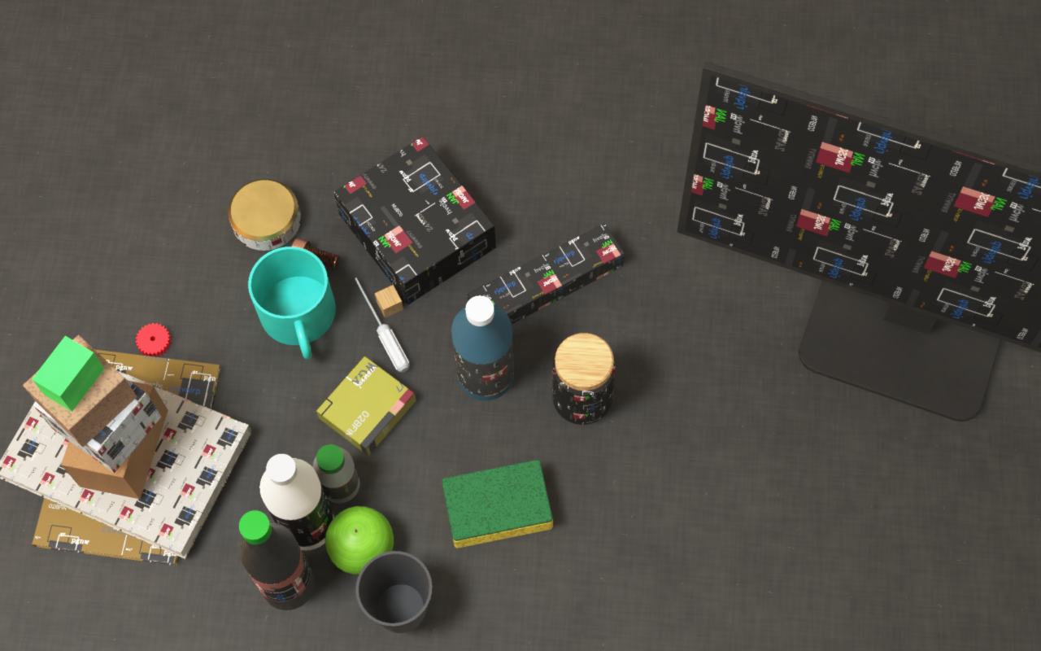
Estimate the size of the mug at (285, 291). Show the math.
Physical size ≈ 11.1 cm
Edge pixels: (251, 270), (332, 320)
Apparent size = √((332 - 251)² + (320 - 270)²) = 95 px
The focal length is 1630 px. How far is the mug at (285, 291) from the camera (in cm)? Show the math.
Depth = focal length × physical size / apparent size = 1630 × 11.1 / 95 = 190.5 cm
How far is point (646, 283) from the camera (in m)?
1.973
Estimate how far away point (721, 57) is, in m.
2.099
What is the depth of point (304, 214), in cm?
201.8
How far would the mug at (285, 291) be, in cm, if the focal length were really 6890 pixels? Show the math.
Depth = focal length × physical size / apparent size = 6890 × 11.1 / 95 = 805.0 cm
